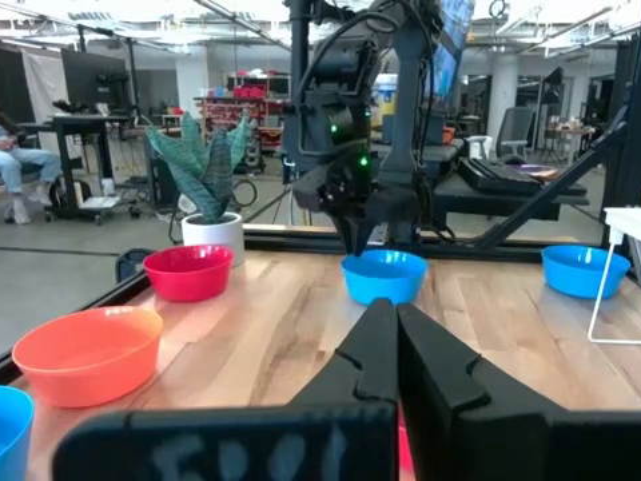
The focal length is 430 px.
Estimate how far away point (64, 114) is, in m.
3.247
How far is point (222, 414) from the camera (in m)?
0.036
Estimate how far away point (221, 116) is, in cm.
357.5
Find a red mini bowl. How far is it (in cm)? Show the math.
Pixel: (179, 278)
Edge pixels: (148, 276), (228, 271)
Span in the image = √((228 - 148)² + (276 - 271)²) = 80 px
Real span ≈ 8.6 cm
Depth = focal length · real span / span in the image = 430 · 8.6 / 80 = 46.2 cm
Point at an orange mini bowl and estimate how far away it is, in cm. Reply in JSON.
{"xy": [91, 376], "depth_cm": 31.6}
